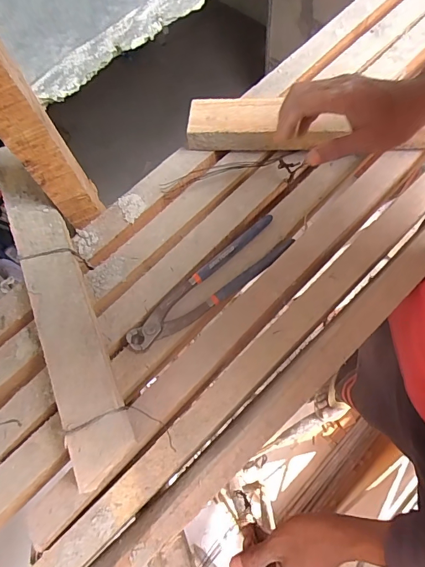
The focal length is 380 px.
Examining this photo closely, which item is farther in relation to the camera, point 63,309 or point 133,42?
point 133,42

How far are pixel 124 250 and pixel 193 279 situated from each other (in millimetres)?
97

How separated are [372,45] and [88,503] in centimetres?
69.5

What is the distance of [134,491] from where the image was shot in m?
0.369

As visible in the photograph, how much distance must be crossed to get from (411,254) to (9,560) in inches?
24.75

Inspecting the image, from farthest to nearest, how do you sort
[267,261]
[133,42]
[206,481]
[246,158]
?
[133,42] → [246,158] → [267,261] → [206,481]

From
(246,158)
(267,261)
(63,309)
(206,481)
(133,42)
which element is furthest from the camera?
(133,42)

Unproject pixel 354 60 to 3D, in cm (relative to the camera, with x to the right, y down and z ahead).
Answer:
(20.7, -32.5, 55.9)

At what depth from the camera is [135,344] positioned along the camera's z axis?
1.359ft

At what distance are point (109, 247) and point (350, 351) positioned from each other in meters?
0.300

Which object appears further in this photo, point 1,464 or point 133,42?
point 133,42

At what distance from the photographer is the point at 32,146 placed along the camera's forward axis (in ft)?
1.193

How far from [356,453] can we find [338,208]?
2512mm

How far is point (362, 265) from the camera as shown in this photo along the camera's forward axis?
43.2 cm

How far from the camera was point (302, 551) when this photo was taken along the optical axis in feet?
1.171

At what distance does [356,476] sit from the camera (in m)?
2.474

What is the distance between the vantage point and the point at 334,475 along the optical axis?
2.520 m

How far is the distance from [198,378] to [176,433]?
57 millimetres

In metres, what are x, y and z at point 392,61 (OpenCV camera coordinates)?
(0.264, -0.325, 0.563)

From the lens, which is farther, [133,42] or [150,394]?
[133,42]

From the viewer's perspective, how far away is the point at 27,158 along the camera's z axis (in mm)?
373

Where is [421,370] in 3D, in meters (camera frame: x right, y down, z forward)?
(0.221, 0.092, 0.407)

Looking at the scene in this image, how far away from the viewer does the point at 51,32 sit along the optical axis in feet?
1.785
